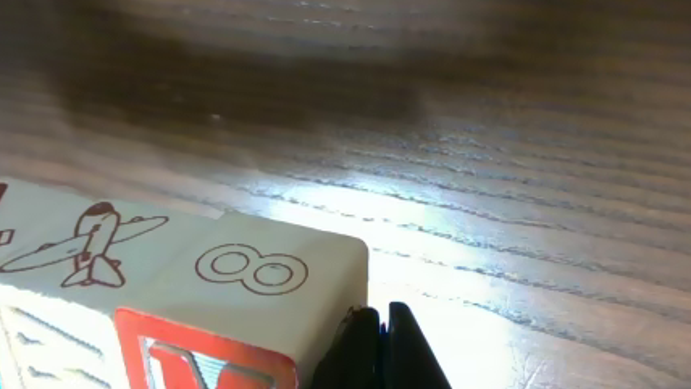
The spot at pixel column 168, row 359 lies at roughly 0.084 m from the camera.
The spot at pixel column 407, row 26 lies at roughly 0.134 m from the camera.
The spot at pixel column 362, row 131 lies at roughly 0.146 m from the camera.
The spot at pixel column 317, row 344 lies at roughly 0.082 m from the camera.
The spot at pixel column 556, row 330 lies at roughly 0.150 m from the camera.
The spot at pixel column 189, row 265 lies at roughly 0.095 m from the camera.
The spot at pixel column 407, row 10 is at a depth of 0.133 m.
